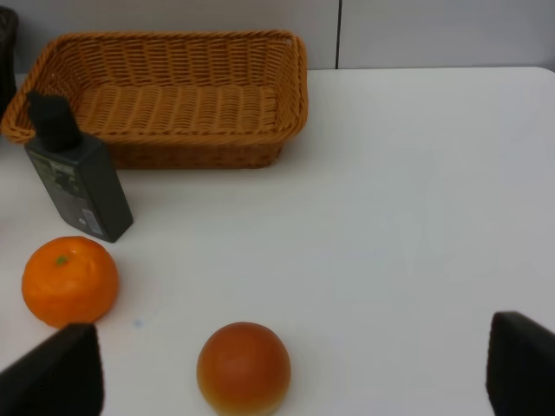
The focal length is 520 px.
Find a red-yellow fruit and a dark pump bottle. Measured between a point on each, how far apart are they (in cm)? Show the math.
Red-yellow fruit: pixel (243, 368), depth ≈ 34.7 cm
Dark pump bottle: pixel (75, 172), depth ≈ 42.2 cm
Difference in the image plane ≈ 19.4 cm
Depth difference = 42.2 − 34.7 = 7.5 cm
Distance = √(difference in the image plane² + depth difference²) = √(19.4² + 7.5²) = 20.8 cm
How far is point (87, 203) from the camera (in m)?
0.451
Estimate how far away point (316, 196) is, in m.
0.520
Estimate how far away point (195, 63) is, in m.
0.624
